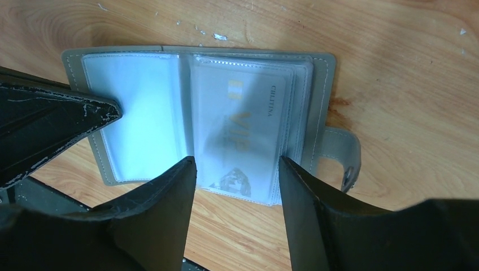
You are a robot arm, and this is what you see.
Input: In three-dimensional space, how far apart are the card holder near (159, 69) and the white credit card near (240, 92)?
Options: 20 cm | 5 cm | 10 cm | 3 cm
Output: 5 cm
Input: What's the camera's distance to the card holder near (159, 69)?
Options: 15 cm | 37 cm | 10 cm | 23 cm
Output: 15 cm
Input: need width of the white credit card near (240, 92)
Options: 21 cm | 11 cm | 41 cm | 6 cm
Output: 6 cm
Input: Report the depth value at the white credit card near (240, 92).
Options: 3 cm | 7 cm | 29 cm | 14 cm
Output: 14 cm
